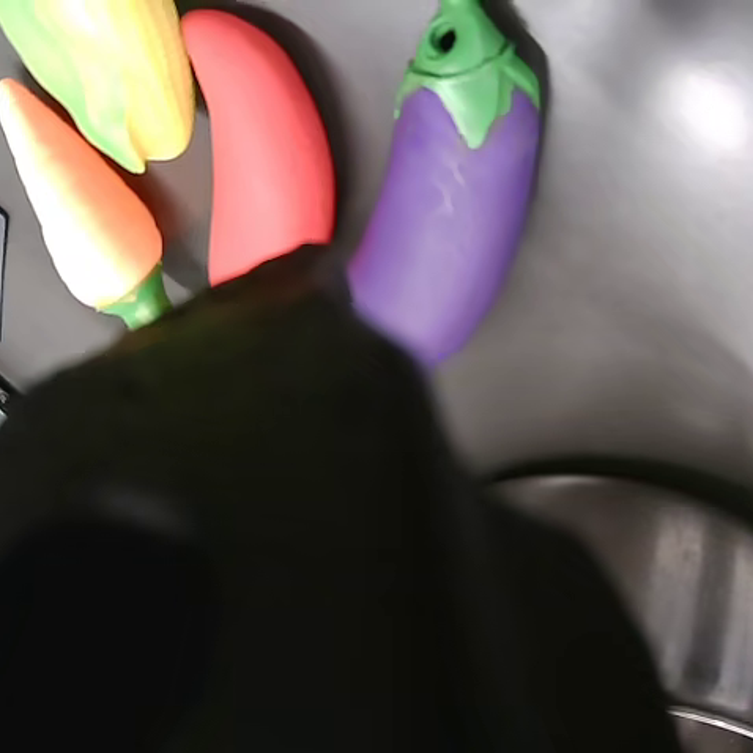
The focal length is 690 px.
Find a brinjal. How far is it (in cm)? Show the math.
Pixel: (448, 219)
Edge pixels: (387, 166), (528, 206)
Apparent size = √((528 − 387)² + (206 − 166)²) = 147 px
Actual size ≈ 3.9 cm
Distance from the camera = focal length × actual size ÷ apparent size = 690 × 3.9 ÷ 147 = 18.3 cm
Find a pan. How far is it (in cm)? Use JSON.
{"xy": [697, 589], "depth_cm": 22.0}
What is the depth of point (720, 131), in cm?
15.7
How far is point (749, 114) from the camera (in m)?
0.150
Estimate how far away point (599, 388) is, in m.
0.244
